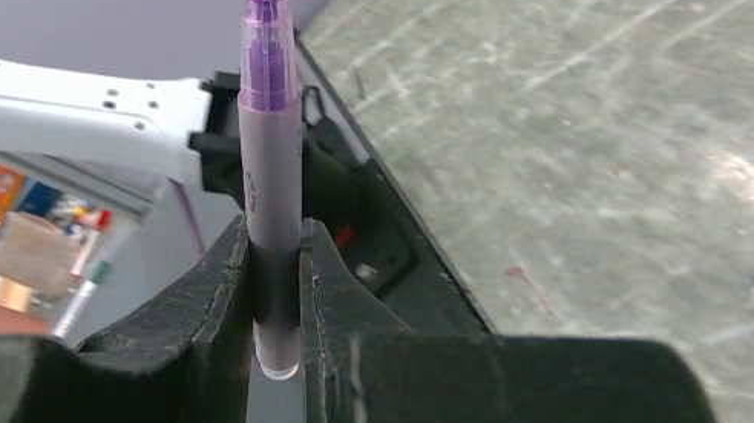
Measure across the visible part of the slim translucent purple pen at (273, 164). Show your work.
Physical size: about 1.1 cm
Edges: (242, 164), (301, 164)
Size in pixels = 301 - 242 = 59 px
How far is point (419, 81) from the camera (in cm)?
51.2
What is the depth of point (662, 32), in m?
0.37
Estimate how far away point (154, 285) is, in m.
0.69
